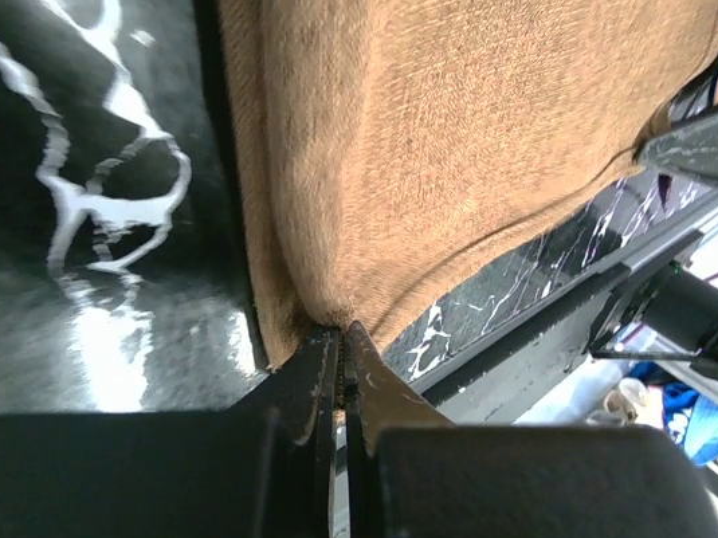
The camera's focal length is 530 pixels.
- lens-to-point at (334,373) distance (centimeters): 10.4
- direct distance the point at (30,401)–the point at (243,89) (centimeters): 8.0
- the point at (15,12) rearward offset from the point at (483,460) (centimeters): 3.9
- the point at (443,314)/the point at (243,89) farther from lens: point at (443,314)
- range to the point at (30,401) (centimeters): 11.1
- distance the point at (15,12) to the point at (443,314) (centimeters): 19.0
